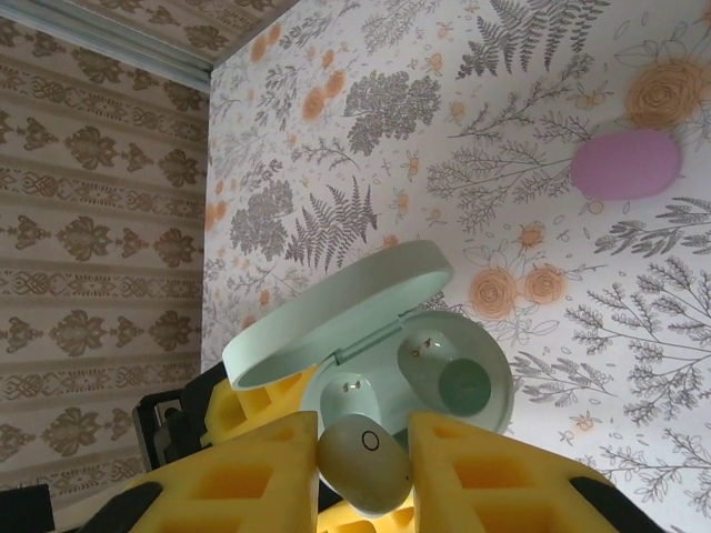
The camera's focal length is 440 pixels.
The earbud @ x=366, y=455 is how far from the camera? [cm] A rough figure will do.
9 centimetres

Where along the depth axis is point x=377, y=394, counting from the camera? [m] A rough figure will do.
0.11 metres

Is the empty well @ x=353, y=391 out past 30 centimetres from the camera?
No

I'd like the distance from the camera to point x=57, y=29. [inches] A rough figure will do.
25 inches

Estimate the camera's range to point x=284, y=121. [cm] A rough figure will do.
57 centimetres

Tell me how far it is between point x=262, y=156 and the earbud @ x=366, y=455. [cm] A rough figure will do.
57 centimetres

